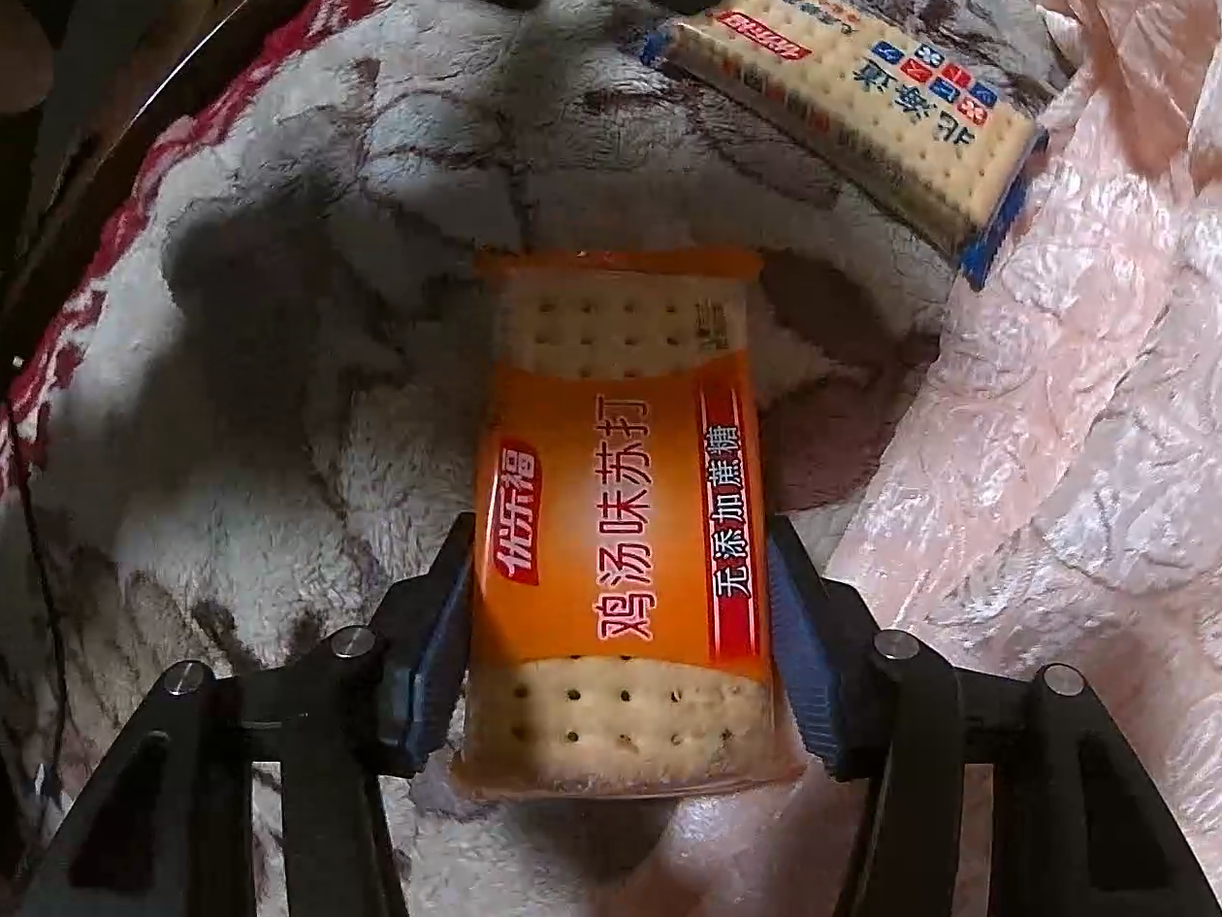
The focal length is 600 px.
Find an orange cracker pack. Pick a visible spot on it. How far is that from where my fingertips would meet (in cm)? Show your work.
Where the fingertips would meet: pixel (625, 554), depth ≈ 12.9 cm
Orange cracker pack: pixel (619, 628), depth ≈ 9.7 cm
Ahead = object depth − fingertip depth = 9.7 − 12.9 = -3.2 cm
Right of the fingertips ≈ -0.1 cm
Down from the fingertips ≈ 0.4 cm
Straight-line distance = √(ahead² + right² + down²) = √((-3.2)² + (-0.1)² + 0.4²) = 3.2 cm
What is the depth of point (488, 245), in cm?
15.3
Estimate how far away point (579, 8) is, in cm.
17.7
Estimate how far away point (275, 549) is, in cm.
13.8
